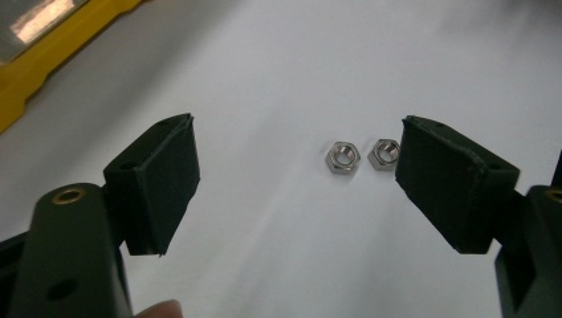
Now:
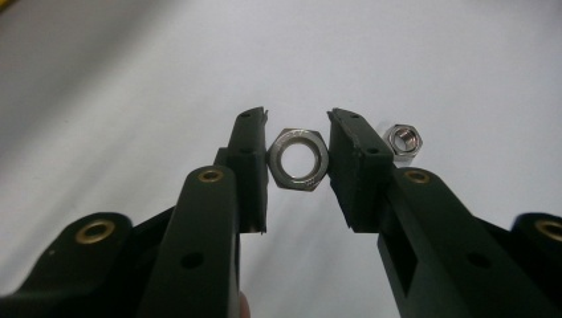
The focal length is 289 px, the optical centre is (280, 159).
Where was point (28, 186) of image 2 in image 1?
hidden
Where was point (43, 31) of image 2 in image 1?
[90, 80]
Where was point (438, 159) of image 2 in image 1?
hidden
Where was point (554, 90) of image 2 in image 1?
[523, 103]
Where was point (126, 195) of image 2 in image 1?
hidden
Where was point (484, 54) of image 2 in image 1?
[457, 76]
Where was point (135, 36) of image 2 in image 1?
[161, 79]
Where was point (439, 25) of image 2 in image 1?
[415, 54]
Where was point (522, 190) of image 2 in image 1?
hidden
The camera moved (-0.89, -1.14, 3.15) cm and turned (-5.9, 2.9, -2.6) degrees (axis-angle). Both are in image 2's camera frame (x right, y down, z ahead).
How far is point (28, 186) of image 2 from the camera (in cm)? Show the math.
In image 1: hidden, so can't triangulate
Estimated depth ≈ 15.8 cm
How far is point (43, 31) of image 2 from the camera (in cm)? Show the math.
In image 1: (90, 80)
Lens distortion: small
Corrected for the turn = (90, 80) rotated by (5.9, -2.9, 2.6) degrees = (65, 34)
Parallax in x = 65 − 43 = 22 px
Pixels from centre = 65 − 280 = -215 px
Depth = (focal length × move right − pixels from centre × move ahead) ÷ parallax = (289 × (-0.89) − (-215) × 3.15) ÷ 22 = (-257.21 − (-677.25)) ÷ 22 = 420.04 ÷ 22 = 19.1 cm
